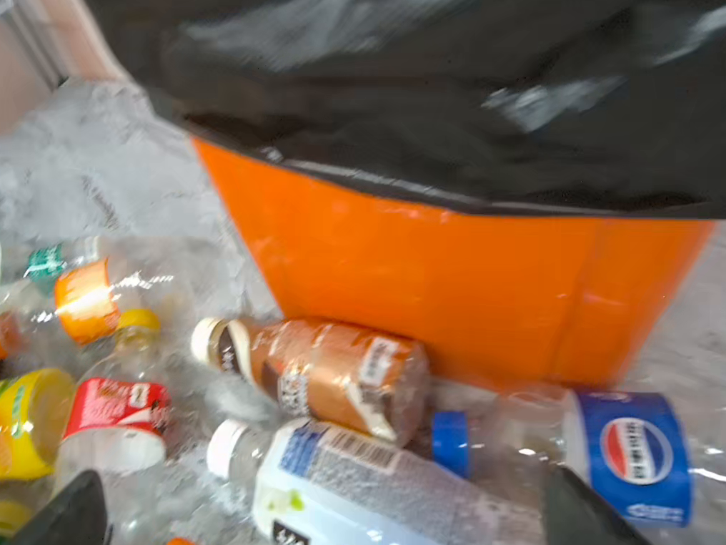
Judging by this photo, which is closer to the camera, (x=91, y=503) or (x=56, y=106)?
(x=91, y=503)

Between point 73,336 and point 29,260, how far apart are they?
8.7cm

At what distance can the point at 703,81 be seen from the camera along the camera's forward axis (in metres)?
0.129

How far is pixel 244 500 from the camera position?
0.300m

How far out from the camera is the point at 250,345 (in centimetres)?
31.3

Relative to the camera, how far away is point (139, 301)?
34.4 cm

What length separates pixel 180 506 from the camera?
0.988 ft

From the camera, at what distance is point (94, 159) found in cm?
54.7

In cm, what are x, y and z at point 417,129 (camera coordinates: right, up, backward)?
(1.8, 4.7, -16.5)

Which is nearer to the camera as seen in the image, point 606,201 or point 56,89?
point 606,201

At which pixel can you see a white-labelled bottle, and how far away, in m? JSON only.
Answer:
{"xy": [374, 507], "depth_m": 0.230}

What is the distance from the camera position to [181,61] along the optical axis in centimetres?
16.7

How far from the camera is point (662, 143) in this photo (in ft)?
0.485

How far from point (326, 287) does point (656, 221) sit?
17.2 centimetres

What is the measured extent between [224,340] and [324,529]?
13.7 centimetres

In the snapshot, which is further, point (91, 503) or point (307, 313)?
point (307, 313)

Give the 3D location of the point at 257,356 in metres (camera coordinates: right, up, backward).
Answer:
(-0.069, -0.049, -0.304)

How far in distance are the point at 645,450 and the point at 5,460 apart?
1.141ft
